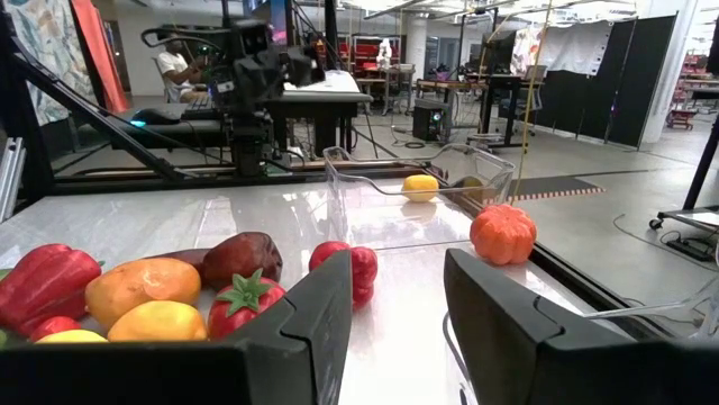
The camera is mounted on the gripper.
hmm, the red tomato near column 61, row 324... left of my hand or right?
left

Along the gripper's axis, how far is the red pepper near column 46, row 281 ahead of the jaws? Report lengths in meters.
0.168

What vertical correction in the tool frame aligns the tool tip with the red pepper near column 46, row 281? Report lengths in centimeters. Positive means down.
11.3

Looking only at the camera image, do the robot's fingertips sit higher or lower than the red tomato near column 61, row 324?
higher

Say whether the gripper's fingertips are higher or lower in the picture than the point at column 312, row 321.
higher

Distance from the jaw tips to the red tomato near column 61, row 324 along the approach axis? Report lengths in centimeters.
14.3

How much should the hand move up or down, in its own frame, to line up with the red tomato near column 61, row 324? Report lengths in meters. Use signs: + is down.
0.137

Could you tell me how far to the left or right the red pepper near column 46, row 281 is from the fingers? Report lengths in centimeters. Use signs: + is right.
-28.0

